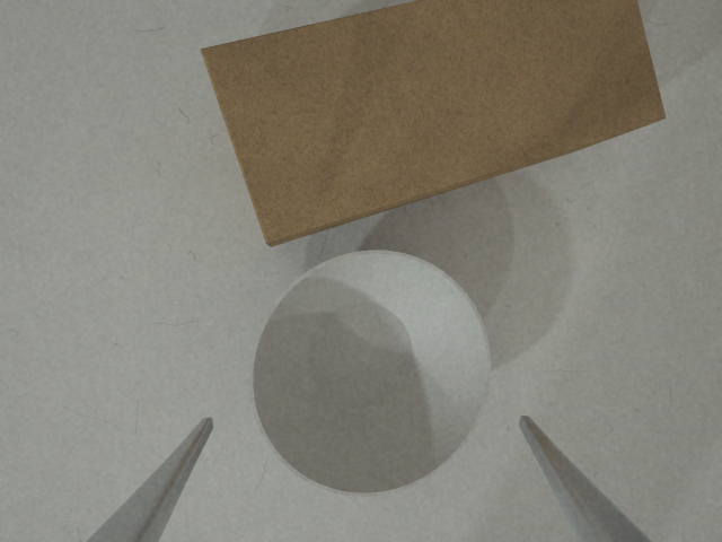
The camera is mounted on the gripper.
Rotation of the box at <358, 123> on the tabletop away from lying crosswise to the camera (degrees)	18
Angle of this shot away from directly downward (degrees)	11
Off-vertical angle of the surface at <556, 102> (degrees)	90
